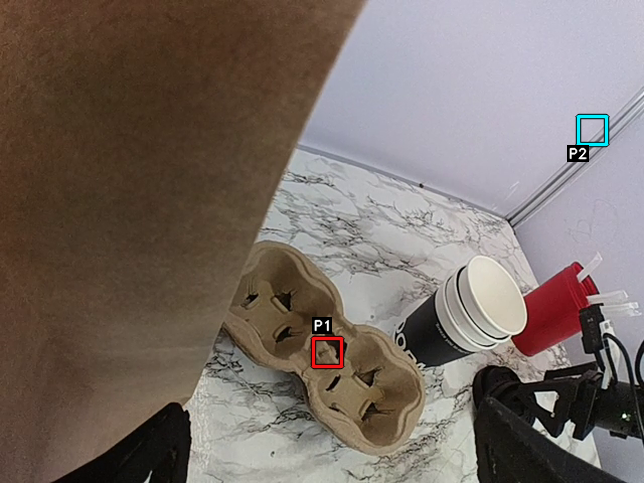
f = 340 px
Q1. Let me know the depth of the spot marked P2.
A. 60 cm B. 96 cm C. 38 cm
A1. A. 60 cm

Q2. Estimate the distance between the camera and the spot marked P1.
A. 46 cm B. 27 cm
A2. B. 27 cm

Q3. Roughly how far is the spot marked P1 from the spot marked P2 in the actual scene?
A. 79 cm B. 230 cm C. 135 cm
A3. A. 79 cm

